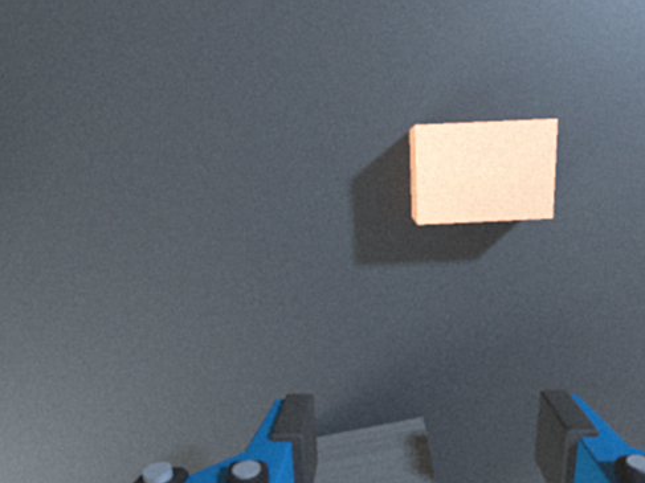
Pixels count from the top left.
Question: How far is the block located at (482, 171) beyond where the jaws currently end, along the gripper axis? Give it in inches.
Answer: 1.0 in forward.

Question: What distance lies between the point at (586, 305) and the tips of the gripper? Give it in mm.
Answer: Around 69 mm, I'd say.

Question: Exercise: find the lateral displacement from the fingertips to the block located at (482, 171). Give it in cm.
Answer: Best guess: 1.5 cm to the right.

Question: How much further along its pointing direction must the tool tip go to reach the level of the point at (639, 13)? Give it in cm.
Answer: Something like 4.5 cm.

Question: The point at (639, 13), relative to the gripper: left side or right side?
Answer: That's right.

